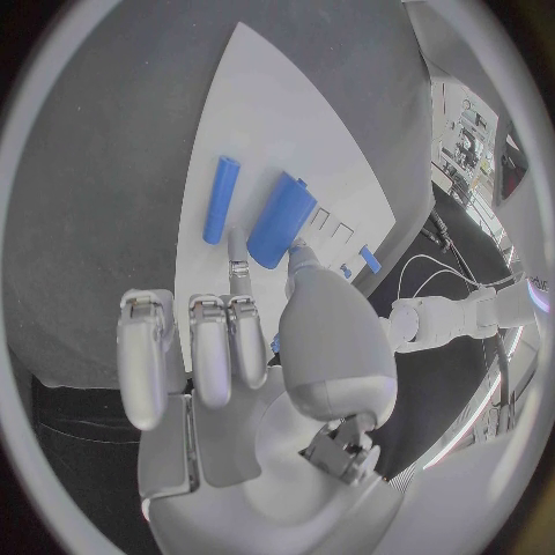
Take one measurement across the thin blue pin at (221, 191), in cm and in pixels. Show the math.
Real size ≈ 5.1 cm
Edge pixels: (209, 243), (230, 158)
Size in the image = √((230 - 209)² + (243 - 158)²) = 88 px
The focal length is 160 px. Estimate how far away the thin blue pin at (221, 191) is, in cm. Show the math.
Depth = focal length × real size / size in the image = 160 × 5.1 / 88 = 9.3 cm
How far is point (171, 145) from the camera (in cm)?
7.2
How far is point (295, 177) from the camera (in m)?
0.124
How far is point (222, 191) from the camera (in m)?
0.090
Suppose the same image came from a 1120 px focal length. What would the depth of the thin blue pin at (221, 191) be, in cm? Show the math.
Depth = focal length × real size / size in the image = 1120 × 5.1 / 88 = 64.9 cm
